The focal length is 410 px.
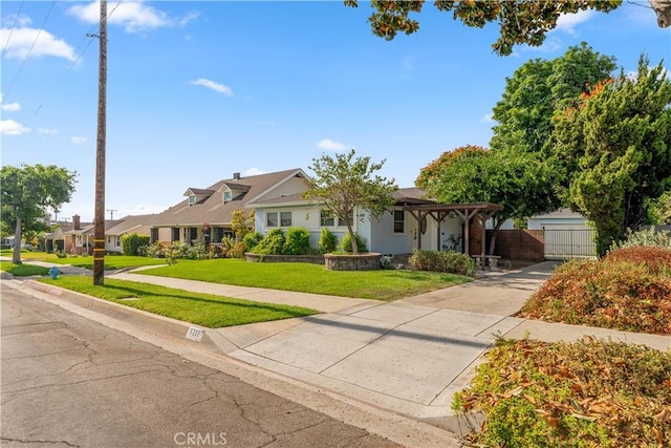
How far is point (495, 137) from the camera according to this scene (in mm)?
28594

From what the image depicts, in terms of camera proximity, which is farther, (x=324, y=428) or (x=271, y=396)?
(x=271, y=396)

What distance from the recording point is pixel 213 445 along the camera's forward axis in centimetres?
364

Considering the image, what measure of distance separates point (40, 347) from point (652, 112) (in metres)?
20.6

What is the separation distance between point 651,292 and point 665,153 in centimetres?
1207

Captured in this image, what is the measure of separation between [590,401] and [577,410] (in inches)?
10.6

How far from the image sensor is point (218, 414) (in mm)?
4223

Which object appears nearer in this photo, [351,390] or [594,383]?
[594,383]

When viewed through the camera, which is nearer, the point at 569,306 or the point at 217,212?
the point at 569,306

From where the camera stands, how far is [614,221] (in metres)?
16.2

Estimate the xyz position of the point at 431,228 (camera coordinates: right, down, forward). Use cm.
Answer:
(506, 22, 2152)

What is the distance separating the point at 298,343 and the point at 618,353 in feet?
14.4

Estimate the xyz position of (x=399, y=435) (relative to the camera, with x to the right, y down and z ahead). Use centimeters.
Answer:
(61, 202, 389)

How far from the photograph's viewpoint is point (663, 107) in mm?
15930

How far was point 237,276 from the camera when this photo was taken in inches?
603

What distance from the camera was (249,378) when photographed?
5.41 metres

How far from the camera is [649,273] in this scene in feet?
26.7

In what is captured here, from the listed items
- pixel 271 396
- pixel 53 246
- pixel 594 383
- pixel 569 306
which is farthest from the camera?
pixel 53 246

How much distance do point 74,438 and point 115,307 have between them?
23.0 feet

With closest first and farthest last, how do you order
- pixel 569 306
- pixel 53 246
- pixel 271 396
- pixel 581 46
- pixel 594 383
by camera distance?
pixel 594 383
pixel 271 396
pixel 569 306
pixel 581 46
pixel 53 246

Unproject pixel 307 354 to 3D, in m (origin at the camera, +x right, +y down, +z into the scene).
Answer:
(-0.43, 2.00, 6.28)

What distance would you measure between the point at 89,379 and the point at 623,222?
1962 centimetres

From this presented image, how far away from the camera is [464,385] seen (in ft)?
15.9
